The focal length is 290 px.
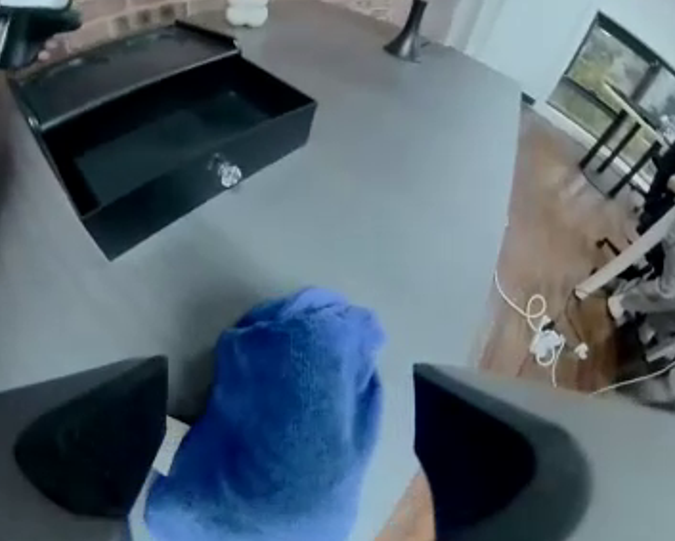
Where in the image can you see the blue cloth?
(278, 400)

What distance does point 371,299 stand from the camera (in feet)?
0.763

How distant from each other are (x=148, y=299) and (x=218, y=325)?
5.8 cm

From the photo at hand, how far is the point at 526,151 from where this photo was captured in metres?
2.181

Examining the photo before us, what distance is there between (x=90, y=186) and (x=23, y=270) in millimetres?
100

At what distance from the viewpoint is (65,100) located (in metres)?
0.167

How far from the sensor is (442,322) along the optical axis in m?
0.238

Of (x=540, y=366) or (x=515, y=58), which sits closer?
(x=540, y=366)

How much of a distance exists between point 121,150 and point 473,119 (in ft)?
1.798

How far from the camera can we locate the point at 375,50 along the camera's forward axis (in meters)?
0.560

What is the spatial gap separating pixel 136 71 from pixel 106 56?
0.234 ft

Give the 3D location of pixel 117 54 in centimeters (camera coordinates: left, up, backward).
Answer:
(25.1, 25.0, -21.7)

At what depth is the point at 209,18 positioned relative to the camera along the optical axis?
0.517 meters

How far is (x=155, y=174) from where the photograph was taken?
230 millimetres

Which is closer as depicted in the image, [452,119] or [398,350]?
[398,350]

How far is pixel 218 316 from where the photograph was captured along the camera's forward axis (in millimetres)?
193

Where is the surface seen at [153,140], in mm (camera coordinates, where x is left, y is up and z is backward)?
(195, 137, -248)
